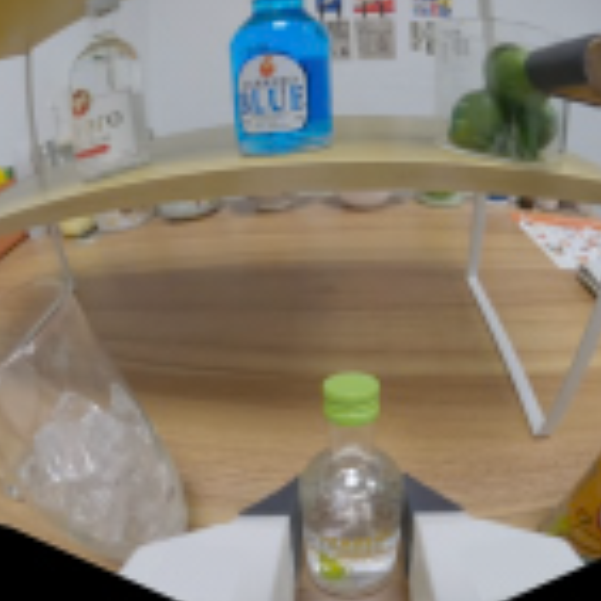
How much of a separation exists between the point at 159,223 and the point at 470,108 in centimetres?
57.1

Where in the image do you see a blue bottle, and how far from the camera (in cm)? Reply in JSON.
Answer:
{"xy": [279, 66], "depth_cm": 11.2}

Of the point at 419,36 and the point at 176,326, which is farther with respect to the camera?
the point at 419,36

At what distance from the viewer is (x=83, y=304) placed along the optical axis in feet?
1.26

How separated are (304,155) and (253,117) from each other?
0.96 inches

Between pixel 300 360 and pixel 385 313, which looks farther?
pixel 385 313

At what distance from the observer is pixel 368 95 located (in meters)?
1.63

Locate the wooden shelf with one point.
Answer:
(185, 164)

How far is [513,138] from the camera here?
4.22 inches

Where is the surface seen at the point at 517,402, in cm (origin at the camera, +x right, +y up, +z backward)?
(14.3, -6.9, -21.1)

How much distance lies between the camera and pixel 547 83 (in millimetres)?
76

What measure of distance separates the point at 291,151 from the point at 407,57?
6.081 feet

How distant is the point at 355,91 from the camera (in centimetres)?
163.3

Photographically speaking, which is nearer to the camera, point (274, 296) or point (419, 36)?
point (274, 296)

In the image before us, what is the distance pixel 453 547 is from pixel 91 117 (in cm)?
20.2

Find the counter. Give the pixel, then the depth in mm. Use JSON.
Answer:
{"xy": [291, 334], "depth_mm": 302}

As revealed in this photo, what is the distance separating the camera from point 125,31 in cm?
134.7

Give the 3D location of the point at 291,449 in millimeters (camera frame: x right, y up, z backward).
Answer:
(-6, -88, -207)

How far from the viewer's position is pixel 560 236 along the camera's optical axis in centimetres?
42.6

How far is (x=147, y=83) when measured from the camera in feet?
5.54
